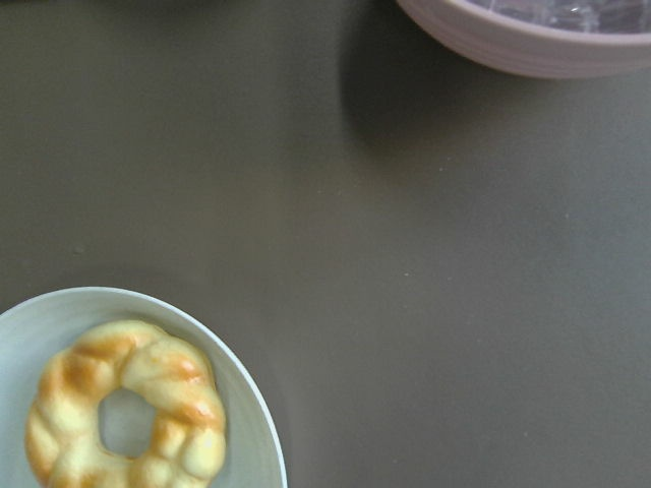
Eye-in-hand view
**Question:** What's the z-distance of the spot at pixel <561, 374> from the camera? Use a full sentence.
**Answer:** Measured from the camera, the spot at pixel <561, 374> is 22.8 cm away.

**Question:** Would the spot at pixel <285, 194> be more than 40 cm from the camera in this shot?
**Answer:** no

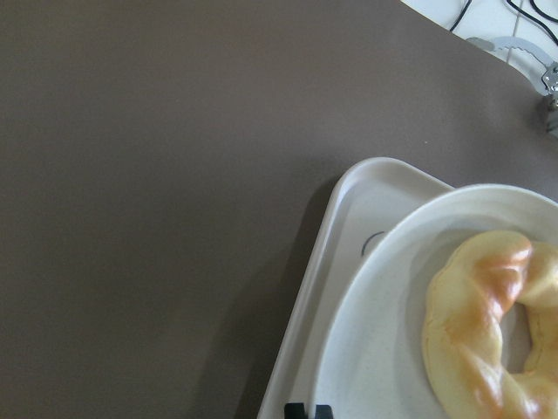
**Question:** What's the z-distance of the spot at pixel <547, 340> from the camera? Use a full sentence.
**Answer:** Measured from the camera, the spot at pixel <547, 340> is 19.7 cm away.

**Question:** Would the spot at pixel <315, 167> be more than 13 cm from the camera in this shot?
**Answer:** yes

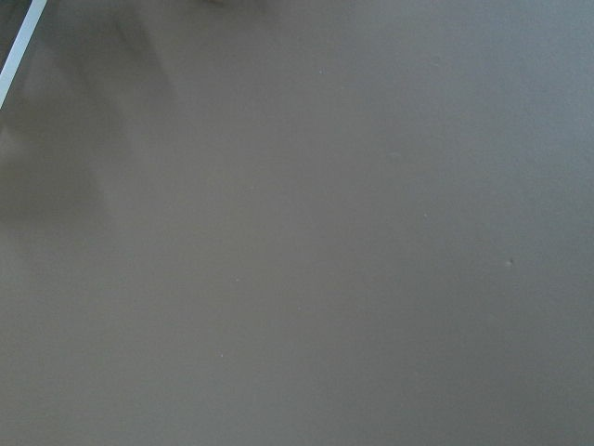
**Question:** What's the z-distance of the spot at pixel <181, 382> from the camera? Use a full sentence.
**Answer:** Measured from the camera, the spot at pixel <181, 382> is 36.8 cm away.

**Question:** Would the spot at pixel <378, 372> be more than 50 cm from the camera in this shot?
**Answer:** no

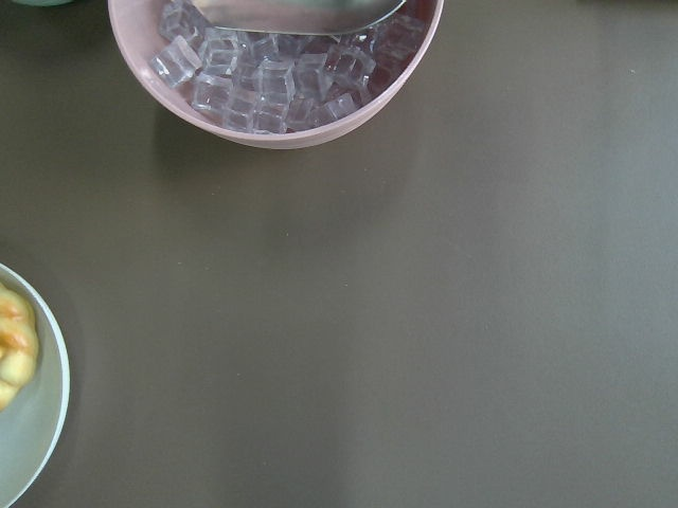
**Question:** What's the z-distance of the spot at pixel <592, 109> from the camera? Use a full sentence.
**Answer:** Measured from the camera, the spot at pixel <592, 109> is 36.2 cm away.

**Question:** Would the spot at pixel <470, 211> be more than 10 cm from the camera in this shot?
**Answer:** yes

